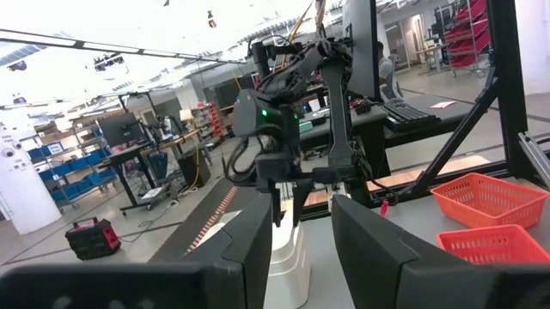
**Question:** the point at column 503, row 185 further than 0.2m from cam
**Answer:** Yes.

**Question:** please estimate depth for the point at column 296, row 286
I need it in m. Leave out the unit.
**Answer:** 0.465

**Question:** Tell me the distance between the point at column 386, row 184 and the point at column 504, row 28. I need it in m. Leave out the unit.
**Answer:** 0.426

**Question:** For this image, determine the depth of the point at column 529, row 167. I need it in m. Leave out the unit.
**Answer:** 0.583

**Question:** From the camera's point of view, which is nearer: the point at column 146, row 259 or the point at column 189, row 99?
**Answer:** point at column 146, row 259

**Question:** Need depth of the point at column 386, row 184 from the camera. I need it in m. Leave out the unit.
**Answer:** 0.773

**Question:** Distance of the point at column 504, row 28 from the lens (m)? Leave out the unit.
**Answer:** 0.521

